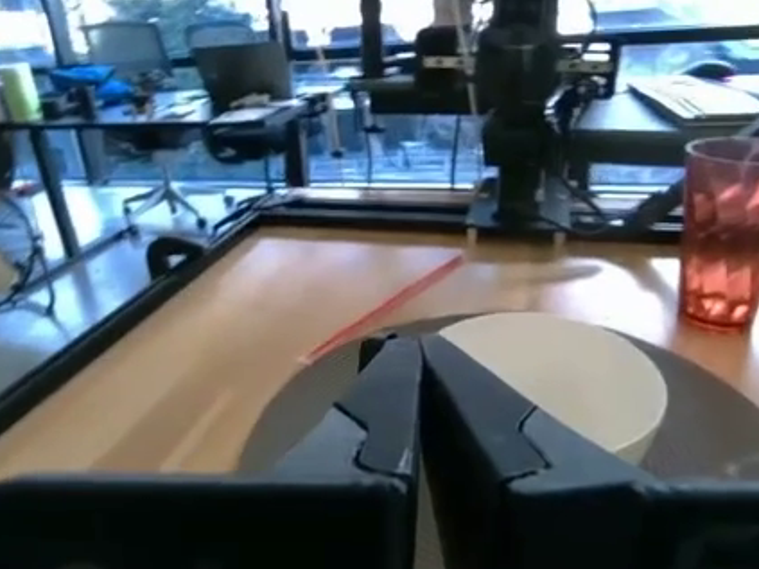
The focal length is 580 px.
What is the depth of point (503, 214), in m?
0.745
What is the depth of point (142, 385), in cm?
52.0
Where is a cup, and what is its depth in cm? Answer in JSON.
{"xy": [745, 173], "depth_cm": 46.6}
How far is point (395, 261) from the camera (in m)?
0.728
